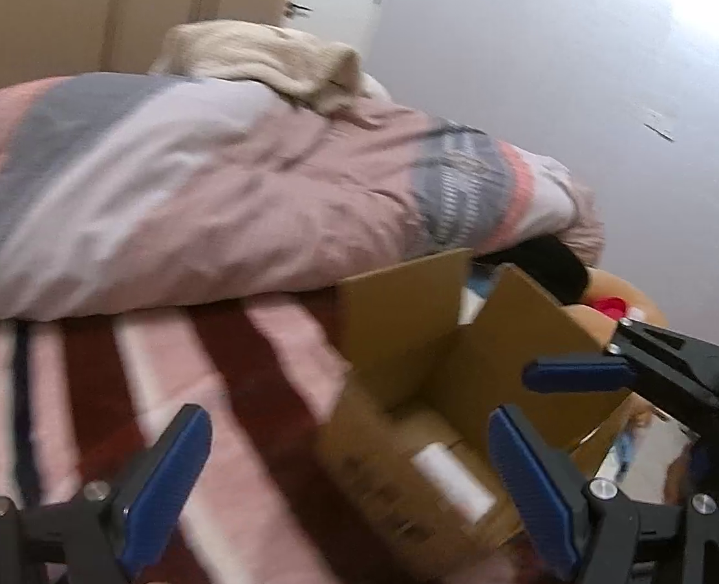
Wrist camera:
Input: From where this photo was taken, how far away is the spot at pixel 351,401?
Output: From the viewpoint of this photo, the spot at pixel 351,401 is 10.2 inches away.
Input: Give me the range from the camera to the spot at pixel 293,141.
Output: From where the picture was taken, the spot at pixel 293,141 is about 26.2 inches away.
Input: need distance the spot at pixel 293,141 to the spot at pixel 250,515
Output: The real-world distance between the spot at pixel 293,141 and the spot at pixel 250,515 is approximately 23.5 inches.
Input: What is the Euclidean distance between the spot at pixel 351,401 and the spot at pixel 449,546?
Output: Taking depth into account, the spot at pixel 351,401 and the spot at pixel 449,546 are 4.8 inches apart.
Input: which one closer to camera, the spot at pixel 558,493 or the spot at pixel 393,7?
Output: Comparing the spot at pixel 558,493 with the spot at pixel 393,7, the nearer to the camera is the spot at pixel 558,493.
Input: Farther one, the spot at pixel 449,546 or the spot at pixel 250,515?
Output: Comparing the spot at pixel 250,515 and the spot at pixel 449,546, the more distant object is the spot at pixel 250,515.
Input: How far away does the spot at pixel 618,287 sit from the point where this was shot?
Output: The photo places the spot at pixel 618,287 at a depth of 25.7 inches.
Input: Any idea how far the spot at pixel 393,7 is from the spot at pixel 558,493?
Output: Straight-line distance, the spot at pixel 393,7 to the spot at pixel 558,493: 125.3 inches.
